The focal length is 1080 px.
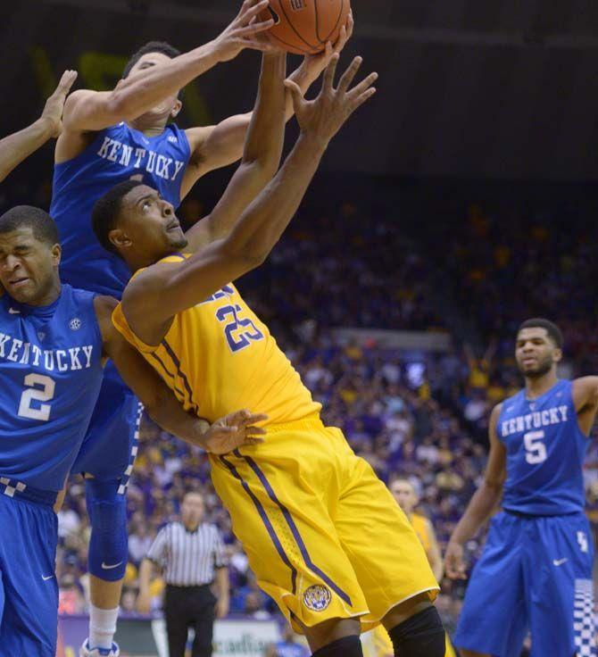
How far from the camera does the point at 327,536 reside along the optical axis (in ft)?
12.0

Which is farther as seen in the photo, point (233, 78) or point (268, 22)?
point (233, 78)

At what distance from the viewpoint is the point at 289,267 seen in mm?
21750

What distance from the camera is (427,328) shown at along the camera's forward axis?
20953mm

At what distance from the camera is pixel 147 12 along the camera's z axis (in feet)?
59.8

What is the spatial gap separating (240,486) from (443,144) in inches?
745

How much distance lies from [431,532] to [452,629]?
3.70ft

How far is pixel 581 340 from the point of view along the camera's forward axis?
20609mm

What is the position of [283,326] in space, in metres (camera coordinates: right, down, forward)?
(-0.29, -0.04, 19.83)

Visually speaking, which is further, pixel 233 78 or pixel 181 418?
pixel 233 78

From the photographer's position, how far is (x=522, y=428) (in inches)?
263

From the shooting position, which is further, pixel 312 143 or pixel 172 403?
pixel 172 403

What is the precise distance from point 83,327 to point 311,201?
63.8 feet

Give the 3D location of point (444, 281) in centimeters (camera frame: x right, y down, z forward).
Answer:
(305, -98, 2264)

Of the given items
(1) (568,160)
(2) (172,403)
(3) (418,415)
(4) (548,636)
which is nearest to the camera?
(2) (172,403)

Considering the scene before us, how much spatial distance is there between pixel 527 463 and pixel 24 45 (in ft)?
48.7

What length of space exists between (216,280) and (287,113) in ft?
4.49

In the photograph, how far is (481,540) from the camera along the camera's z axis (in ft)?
46.0

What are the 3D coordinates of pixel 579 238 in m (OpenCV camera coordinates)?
(6.03, -1.93, 23.28)

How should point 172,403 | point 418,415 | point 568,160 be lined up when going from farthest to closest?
point 568,160, point 418,415, point 172,403

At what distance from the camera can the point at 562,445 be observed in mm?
6527

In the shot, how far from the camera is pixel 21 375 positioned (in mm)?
3768

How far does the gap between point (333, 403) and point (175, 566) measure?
313 inches
